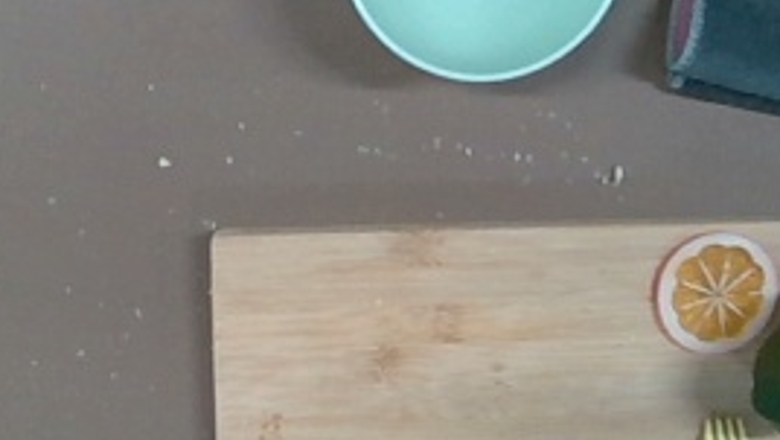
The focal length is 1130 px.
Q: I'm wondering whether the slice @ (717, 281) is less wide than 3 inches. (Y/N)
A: Y.
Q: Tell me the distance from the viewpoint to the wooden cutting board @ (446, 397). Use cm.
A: 53.4 centimeters.
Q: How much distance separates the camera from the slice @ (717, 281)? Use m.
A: 0.523 meters.
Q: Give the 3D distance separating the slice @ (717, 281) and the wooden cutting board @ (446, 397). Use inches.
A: 5.4 inches.
